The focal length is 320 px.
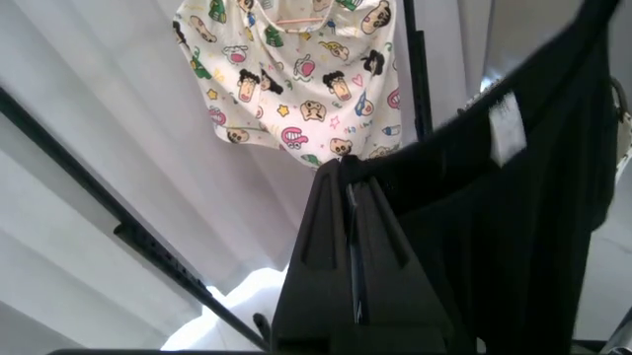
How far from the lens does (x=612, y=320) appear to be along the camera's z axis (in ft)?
2.70

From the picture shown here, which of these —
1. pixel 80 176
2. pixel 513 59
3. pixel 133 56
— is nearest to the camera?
pixel 80 176

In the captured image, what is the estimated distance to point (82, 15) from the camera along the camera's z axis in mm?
717

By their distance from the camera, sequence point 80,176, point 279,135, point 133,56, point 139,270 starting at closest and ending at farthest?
point 80,176, point 279,135, point 133,56, point 139,270

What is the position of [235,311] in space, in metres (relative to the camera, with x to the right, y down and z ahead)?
(-0.281, 0.478, 1.141)

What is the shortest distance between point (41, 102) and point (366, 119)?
76.2cm

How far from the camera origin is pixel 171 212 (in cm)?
105.0

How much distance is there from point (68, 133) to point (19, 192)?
18.8 cm

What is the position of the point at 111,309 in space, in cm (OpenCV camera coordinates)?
(-68.9, 44.7, 107.5)

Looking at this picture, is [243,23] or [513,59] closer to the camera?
[243,23]

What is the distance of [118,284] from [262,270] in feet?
1.57

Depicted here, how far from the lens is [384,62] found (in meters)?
0.51

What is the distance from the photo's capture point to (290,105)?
0.63m

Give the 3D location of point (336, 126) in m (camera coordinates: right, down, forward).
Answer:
(0.042, -0.097, 0.613)

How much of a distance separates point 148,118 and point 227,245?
55.5 centimetres

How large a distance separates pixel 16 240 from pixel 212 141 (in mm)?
572

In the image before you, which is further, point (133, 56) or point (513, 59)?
point (513, 59)

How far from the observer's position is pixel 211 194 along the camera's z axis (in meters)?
1.10

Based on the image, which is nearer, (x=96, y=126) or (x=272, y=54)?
(x=272, y=54)

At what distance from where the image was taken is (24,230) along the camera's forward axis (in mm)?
835

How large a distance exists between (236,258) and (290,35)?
0.97 m

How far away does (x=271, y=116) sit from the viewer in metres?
0.63

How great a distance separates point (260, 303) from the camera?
3.727ft
